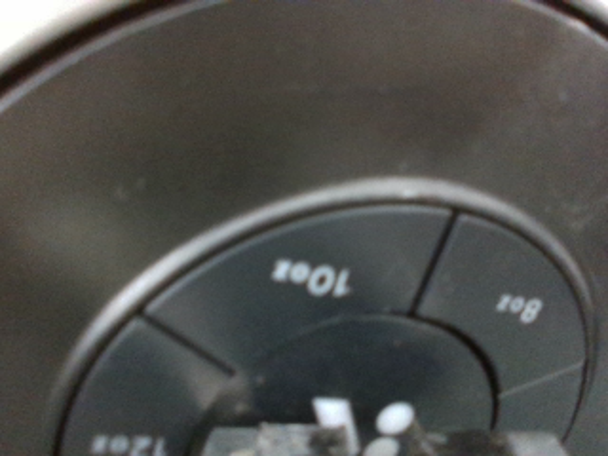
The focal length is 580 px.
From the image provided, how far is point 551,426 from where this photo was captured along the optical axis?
80mm

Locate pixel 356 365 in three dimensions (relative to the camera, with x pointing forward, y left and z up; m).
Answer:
(0.065, -0.005, -0.016)

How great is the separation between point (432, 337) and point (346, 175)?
0.023 meters

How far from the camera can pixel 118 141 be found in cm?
4.7

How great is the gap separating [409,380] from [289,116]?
3.6cm

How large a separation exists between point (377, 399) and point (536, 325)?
2.1cm

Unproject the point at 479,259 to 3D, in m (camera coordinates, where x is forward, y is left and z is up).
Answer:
(0.063, -0.018, -0.004)

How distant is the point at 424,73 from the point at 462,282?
0.024 m

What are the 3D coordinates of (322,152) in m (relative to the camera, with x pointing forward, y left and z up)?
(0.053, -0.001, 0.007)

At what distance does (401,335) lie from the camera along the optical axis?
2.56 inches

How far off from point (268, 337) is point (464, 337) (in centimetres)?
2.4

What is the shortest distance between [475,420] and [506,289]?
0.066ft

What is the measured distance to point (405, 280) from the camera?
0.061 metres

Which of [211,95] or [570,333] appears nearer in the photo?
[211,95]

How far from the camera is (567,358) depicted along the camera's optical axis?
75 millimetres

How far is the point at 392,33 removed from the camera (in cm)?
5.0

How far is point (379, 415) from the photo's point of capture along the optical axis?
0.230 ft

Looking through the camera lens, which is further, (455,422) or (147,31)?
(455,422)

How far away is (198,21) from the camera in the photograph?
0.045 metres

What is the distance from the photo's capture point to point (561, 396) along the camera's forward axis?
0.078 m
